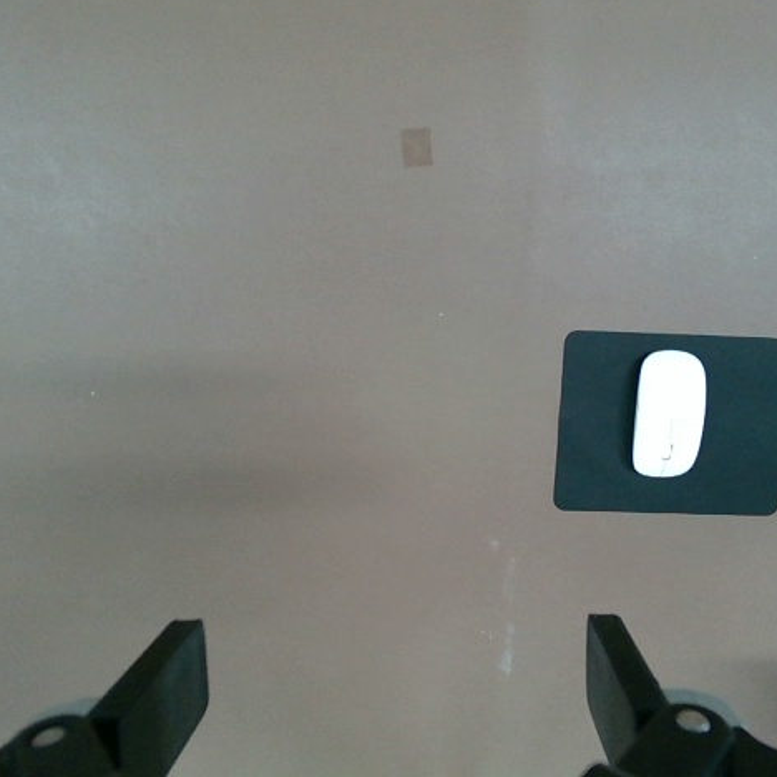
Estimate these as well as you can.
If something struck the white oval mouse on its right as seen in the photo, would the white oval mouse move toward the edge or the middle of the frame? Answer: The middle
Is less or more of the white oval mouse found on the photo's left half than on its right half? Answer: Less
